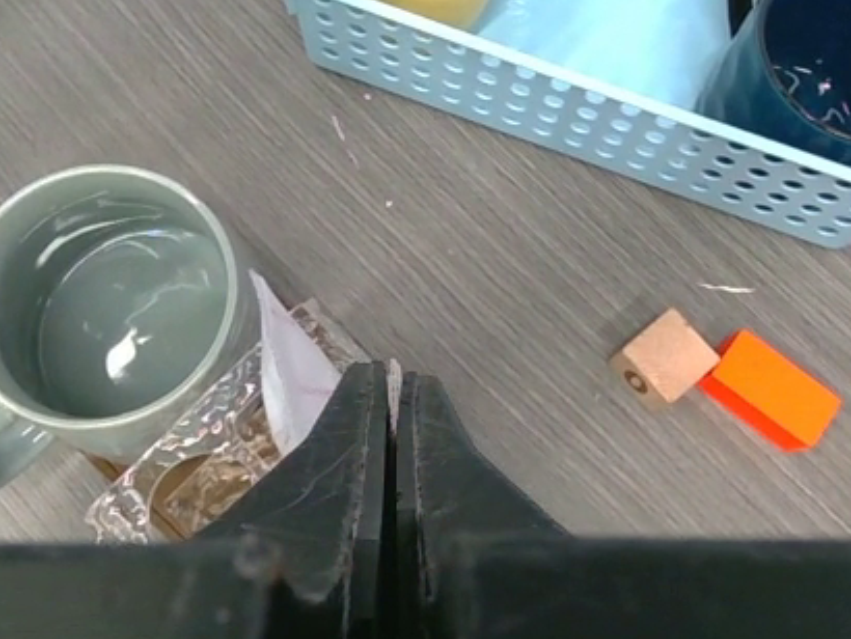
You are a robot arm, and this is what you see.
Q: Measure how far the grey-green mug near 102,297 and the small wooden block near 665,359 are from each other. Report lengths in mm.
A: approximately 235 millimetres
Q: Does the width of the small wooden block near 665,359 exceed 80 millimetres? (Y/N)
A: N
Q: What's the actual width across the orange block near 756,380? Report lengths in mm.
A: approximately 31 millimetres
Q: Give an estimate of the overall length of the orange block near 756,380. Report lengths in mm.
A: approximately 51 millimetres
